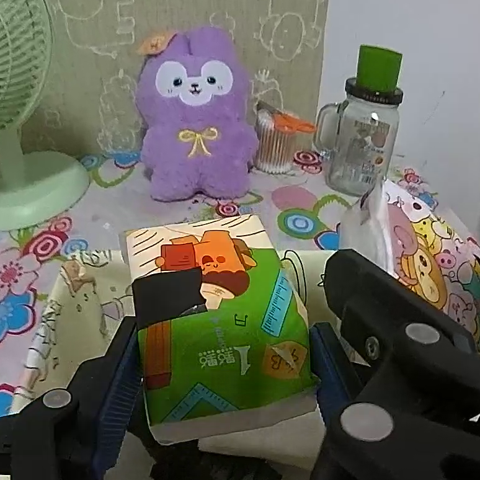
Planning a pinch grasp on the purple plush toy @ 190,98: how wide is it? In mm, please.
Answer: I'd estimate 118 millimetres.
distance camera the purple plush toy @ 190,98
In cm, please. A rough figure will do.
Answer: I'd say 41 centimetres.
